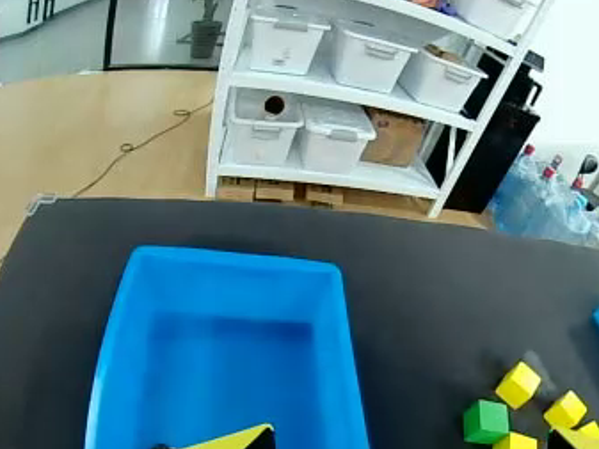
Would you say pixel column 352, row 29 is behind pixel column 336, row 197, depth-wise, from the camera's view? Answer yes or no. No
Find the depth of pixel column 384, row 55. I'd estimate 1.31 m.
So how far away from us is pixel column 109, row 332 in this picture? Roughly 0.22 m.
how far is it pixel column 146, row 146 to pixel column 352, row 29 Just about 1.14 m.
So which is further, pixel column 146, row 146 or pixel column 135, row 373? Pixel column 146, row 146, I'd say.
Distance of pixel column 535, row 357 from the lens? Looks like 0.34 m.
